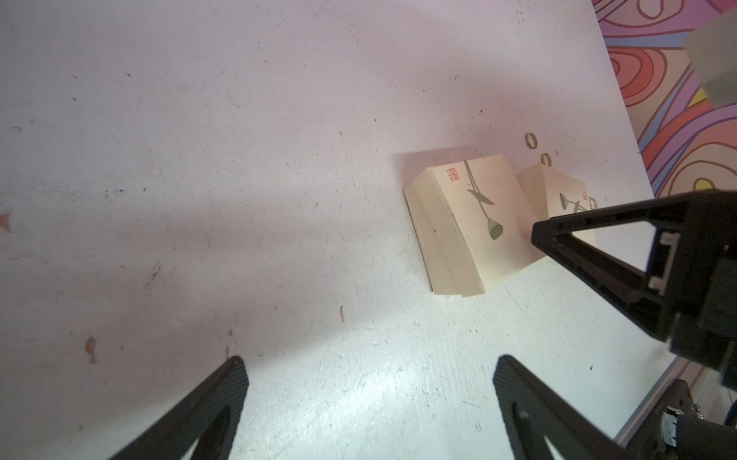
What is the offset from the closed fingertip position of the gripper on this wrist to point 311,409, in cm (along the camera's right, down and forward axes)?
(-3.5, 5.2, 5.9)

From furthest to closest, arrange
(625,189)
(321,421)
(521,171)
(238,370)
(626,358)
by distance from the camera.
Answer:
(625,189) > (626,358) > (521,171) > (321,421) > (238,370)

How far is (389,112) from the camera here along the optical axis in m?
0.224

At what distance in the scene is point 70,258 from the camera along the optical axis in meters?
0.120

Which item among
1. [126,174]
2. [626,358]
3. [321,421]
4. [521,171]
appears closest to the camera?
[126,174]

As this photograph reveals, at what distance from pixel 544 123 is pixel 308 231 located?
354mm

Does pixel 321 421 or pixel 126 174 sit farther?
pixel 321 421

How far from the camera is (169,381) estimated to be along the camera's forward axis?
0.419 ft

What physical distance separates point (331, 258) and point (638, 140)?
0.723 meters

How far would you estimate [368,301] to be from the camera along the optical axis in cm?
18.4

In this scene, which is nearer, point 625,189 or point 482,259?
point 482,259

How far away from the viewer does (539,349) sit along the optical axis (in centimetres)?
25.9

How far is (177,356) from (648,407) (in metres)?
0.529

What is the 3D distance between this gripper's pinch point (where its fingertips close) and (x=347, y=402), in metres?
0.090

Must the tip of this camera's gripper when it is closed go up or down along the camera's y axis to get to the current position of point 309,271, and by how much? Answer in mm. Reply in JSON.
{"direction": "up", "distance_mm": 23}

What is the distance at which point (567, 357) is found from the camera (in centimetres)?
27.7

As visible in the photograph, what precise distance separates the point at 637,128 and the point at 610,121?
160 millimetres

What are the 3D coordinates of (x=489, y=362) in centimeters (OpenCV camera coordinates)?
(10.5, 11.1, 22.5)

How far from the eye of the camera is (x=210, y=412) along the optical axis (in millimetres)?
76

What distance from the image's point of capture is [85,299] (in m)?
0.119

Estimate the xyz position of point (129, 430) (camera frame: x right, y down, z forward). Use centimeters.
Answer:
(-11.1, 8.8, 11.8)

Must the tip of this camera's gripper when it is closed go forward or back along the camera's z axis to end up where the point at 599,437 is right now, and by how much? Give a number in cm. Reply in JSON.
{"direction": "back", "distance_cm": 3.5}

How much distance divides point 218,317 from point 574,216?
0.219m

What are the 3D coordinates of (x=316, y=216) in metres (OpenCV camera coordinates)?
(-0.036, -0.006, 0.177)

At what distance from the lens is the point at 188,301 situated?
13.7 cm

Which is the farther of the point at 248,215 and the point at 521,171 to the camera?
the point at 521,171

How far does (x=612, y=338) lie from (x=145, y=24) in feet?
1.751
